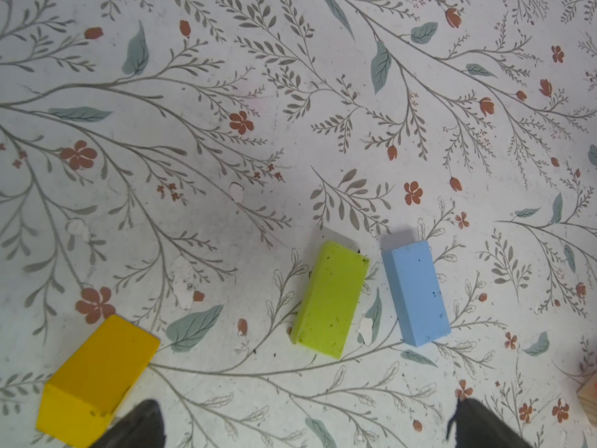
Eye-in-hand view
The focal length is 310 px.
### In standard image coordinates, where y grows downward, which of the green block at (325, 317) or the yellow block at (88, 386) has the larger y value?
the yellow block

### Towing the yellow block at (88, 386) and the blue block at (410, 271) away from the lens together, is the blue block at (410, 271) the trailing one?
no

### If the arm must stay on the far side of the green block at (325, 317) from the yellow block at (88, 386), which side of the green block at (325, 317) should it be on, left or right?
right

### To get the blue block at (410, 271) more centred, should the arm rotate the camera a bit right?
yes

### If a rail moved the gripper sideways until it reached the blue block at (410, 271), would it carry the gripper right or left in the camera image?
right

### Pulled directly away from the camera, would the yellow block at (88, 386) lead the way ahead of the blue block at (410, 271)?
no

